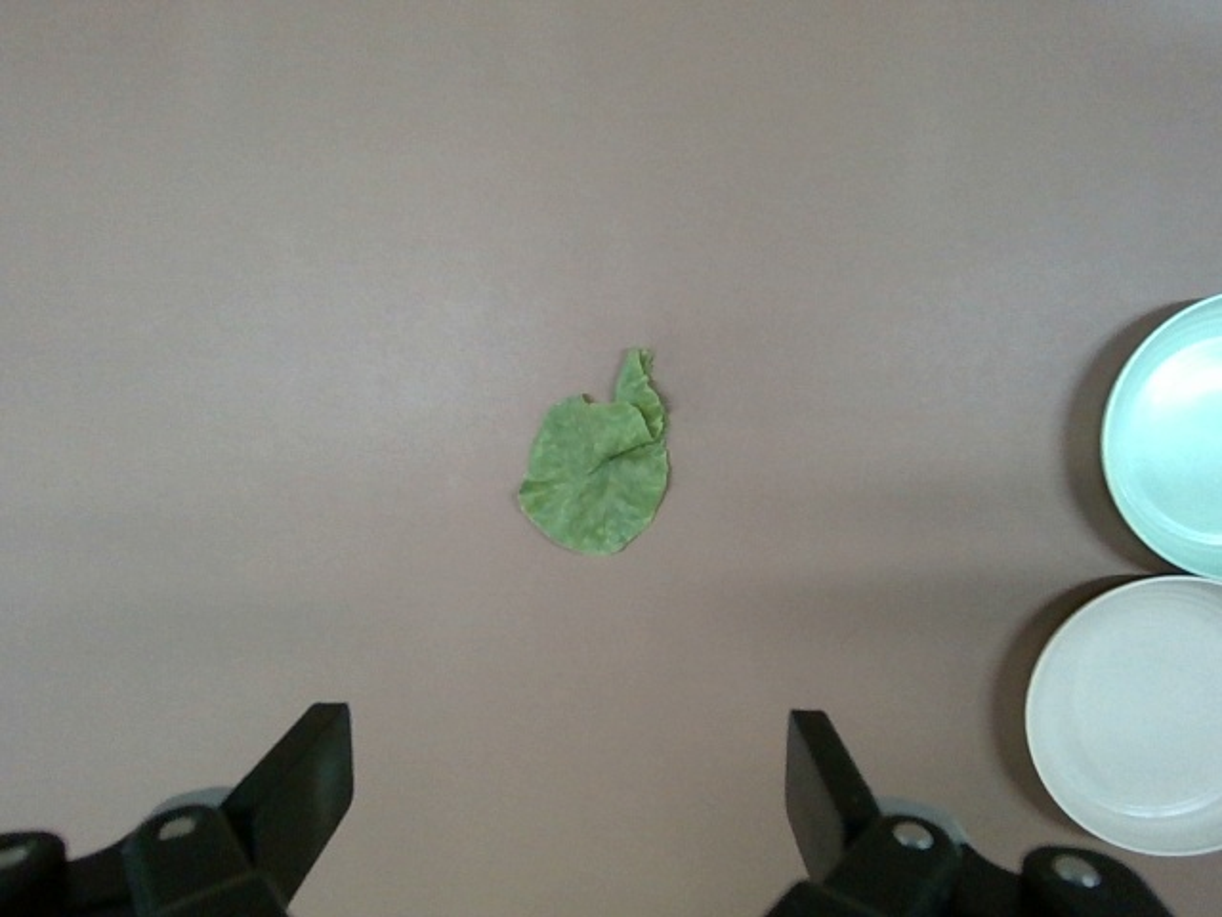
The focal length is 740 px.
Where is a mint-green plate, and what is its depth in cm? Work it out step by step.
Pixel: (1175, 440)
Endpoints: (1160, 323), (1160, 558)
Apparent size = 558 - 323 = 235 px
True size ≈ 15.8 cm
Depth = focal length × true size / apparent size = 740 × 15.8 / 235 = 49.8 cm
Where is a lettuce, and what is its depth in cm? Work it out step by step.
Pixel: (598, 472)
Endpoints: (576, 551), (629, 350)
Apparent size = √((629 - 576)² + (551 - 350)²) = 208 px
True size ≈ 15.1 cm
Depth = focal length × true size / apparent size = 740 × 15.1 / 208 = 53.7 cm
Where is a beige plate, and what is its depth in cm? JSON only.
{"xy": [1138, 719], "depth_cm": 52.3}
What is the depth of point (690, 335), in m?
0.532
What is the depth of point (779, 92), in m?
0.517
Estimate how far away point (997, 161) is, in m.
0.512
